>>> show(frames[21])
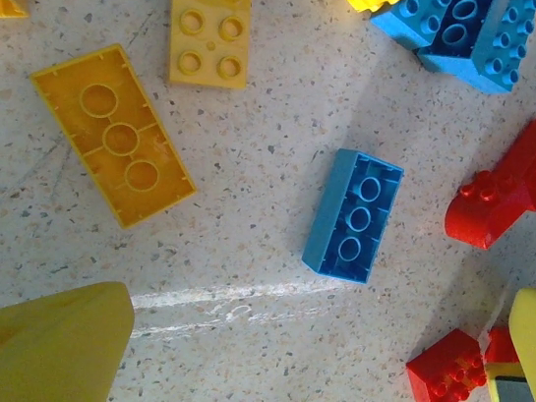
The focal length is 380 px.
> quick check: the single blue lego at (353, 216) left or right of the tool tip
Right.
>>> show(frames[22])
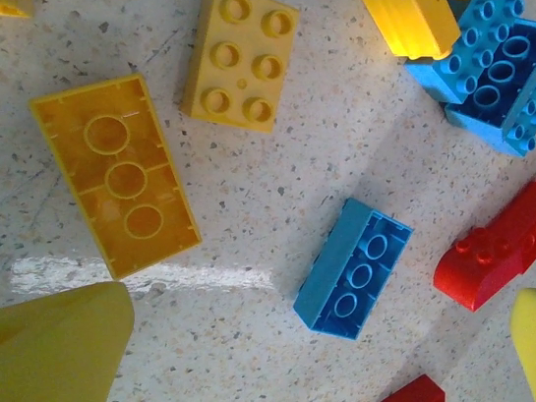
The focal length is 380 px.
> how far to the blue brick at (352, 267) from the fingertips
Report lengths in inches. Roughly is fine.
Roughly 4 inches.
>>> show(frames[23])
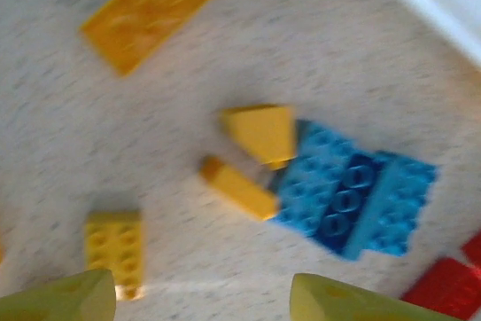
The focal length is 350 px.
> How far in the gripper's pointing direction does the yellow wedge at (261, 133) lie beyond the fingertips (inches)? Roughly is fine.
Roughly 4 inches.
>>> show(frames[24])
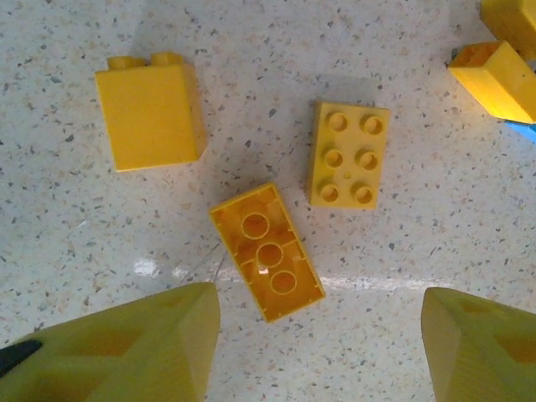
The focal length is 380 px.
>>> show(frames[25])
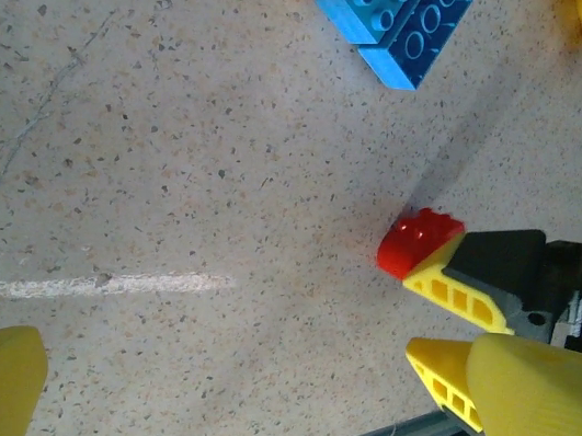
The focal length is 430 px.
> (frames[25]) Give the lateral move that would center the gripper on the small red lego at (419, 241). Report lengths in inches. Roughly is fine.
Right 4 inches.
